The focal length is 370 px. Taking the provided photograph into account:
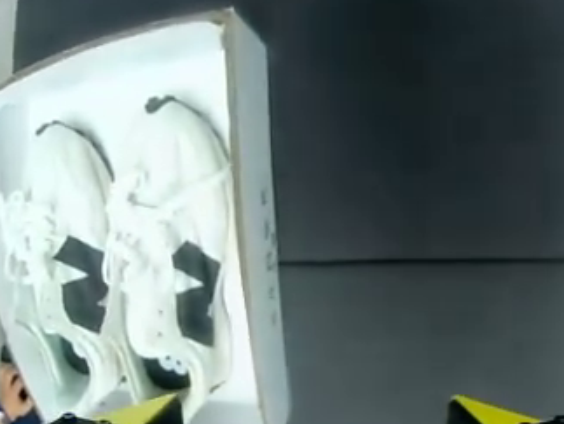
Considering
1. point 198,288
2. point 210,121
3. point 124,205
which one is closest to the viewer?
point 124,205

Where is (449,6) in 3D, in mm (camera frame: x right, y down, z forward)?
(142, -191, 270)

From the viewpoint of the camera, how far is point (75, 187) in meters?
0.31

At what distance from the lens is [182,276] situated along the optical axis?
0.28 m

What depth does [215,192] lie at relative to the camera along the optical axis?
28.9 centimetres

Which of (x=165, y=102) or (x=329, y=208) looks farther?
(x=329, y=208)

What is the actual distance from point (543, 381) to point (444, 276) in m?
0.21

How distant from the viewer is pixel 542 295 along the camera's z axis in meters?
0.30

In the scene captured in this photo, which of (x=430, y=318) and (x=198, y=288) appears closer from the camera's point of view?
(x=198, y=288)

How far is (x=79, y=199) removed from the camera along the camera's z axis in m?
0.31

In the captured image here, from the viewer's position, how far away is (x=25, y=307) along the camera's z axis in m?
0.31

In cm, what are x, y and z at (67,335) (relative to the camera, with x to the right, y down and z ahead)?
(-20.4, 10.7, 28.9)

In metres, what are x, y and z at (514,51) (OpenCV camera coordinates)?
(0.205, -0.157, 0.267)

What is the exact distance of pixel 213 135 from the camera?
29.6 cm

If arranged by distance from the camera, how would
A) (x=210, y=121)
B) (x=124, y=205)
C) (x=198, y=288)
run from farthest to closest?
1. (x=210, y=121)
2. (x=198, y=288)
3. (x=124, y=205)

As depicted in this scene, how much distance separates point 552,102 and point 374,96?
0.17 m

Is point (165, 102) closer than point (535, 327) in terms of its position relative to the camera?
Yes

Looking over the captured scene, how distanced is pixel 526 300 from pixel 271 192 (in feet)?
0.91

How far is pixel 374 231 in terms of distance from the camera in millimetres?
320

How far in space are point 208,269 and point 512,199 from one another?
11.00 inches

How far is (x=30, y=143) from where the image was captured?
0.30m

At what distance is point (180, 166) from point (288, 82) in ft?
0.38

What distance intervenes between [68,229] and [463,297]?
0.38 m
